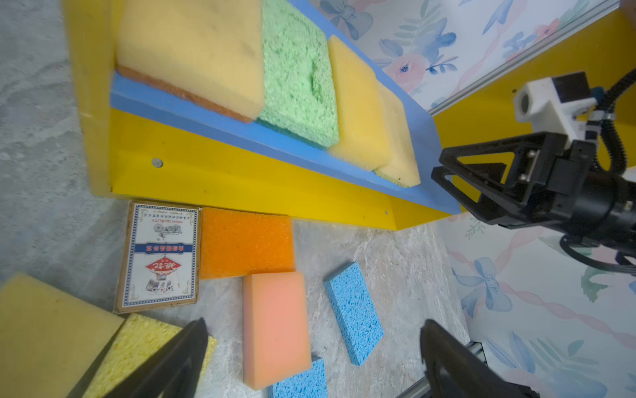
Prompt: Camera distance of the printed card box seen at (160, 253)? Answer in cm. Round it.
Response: about 20 cm

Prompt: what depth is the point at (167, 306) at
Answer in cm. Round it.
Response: about 19 cm

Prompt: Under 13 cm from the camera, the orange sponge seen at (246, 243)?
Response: no

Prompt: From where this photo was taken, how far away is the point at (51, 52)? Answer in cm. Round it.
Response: about 21 cm

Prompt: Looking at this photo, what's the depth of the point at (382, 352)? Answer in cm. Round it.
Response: about 38 cm

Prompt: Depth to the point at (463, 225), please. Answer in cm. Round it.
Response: about 73 cm

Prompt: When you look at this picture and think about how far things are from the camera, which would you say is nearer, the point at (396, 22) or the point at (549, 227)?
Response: the point at (549, 227)

